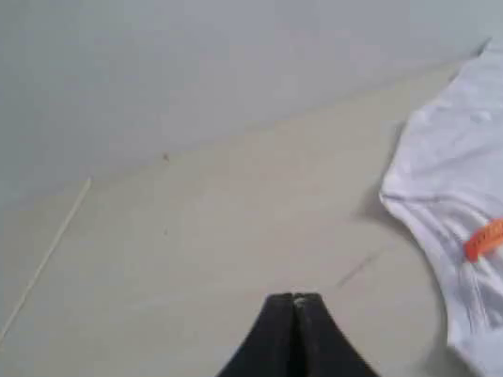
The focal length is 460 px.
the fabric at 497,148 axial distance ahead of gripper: 0.356m.
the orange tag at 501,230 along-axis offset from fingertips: 0.227m.
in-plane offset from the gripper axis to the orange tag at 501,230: Right: 0.162m, down: 0.072m.
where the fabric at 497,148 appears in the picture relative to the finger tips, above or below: Above.
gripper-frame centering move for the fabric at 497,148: Right: 0.208m, down: 0.038m.
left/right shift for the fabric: Right: 0.208m.
